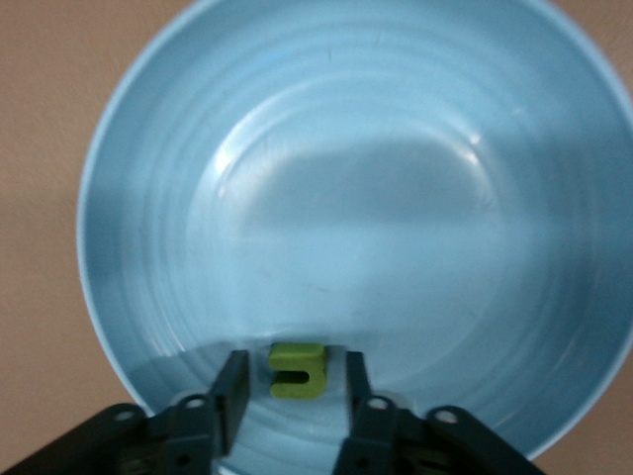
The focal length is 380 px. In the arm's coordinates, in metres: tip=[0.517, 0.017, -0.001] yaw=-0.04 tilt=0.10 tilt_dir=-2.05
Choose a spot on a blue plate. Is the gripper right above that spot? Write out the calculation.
Blue plate: at (392, 180)
Where the gripper would land: (295, 386)
Offset right in the image: about 0.040 m
Offset up in the image: about 0.087 m
Image right, in the arm's axes = (cos(yaw), sin(yaw)) = (cos(-0.04), sin(-0.04)) = (0.999, -0.040)
Image up, in the arm's axes = (-sin(yaw), cos(yaw)) = (0.040, 0.999)
Move = offset right * image right + offset up * image up = 0.040 * (0.999, -0.040) + 0.087 * (0.040, 0.999) = (0.043, 0.085) m
Target = tip + move = (0.517, 0.017) + (0.043, 0.085) = (0.560, 0.102) m
Length of the move = sqrt(0.043^2 + 0.085^2) = 0.095 m
Lined up (within 0.02 m)? 0.095 >= 0.02, so no
